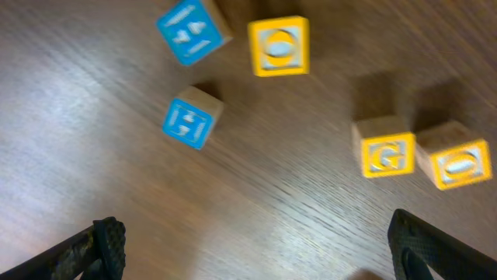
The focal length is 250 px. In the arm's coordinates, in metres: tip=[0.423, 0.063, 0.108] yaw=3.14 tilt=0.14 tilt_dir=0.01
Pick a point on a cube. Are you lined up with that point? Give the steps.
Cube: pixel (196, 109)
Spot straight below the gripper: (268, 119)
Gap right in the picture ≈ -0.047 m
Gap up in the picture ≈ 0.017 m
Picture right, in the arm's axes = (cos(yaw), sin(yaw)) = (cos(3.14), sin(3.14)) = (-1.000, 0.002)
Picture up, in the arm's axes = (-sin(yaw), cos(yaw)) = (-0.002, -1.000)
Move = gap right × picture right + gap up × picture up = -0.047 × (-1.000, 0.002) + 0.017 × (-0.002, -1.000) = (0.047, -0.017) m
New position = tip + move = (0.423, 0.063) + (0.047, -0.017) = (0.470, 0.046) m
Distance to move = √(0.047² + (-0.017)²) = 0.050 m
Lined up (within 0.02 m)? 0.050 ≥ 0.02, so no
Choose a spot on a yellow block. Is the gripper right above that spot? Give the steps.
Yellow block: pixel (461, 164)
Spot straight below the gripper: (268, 119)
Gap right in the picture ≈ 0.126 m
Gap up in the picture ≈ -0.011 m
Picture right, in the arm's axes = (cos(yaw), sin(yaw)) = (cos(3.14), sin(3.14)) = (-1.000, 0.002)
Picture up, in the arm's axes = (-sin(yaw), cos(yaw)) = (-0.002, -1.000)
Move = gap right × picture right + gap up × picture up = 0.126 × (-1.000, 0.002) + (-0.011) × (-0.002, -1.000) = (-0.126, 0.011) m
New position = tip + move = (0.423, 0.063) + (-0.126, 0.011) = (0.297, 0.074) m
Distance to move = √((-0.126)² + 0.011²) = 0.126 m
Lined up (within 0.02 m)? 0.126 ≥ 0.02, so no
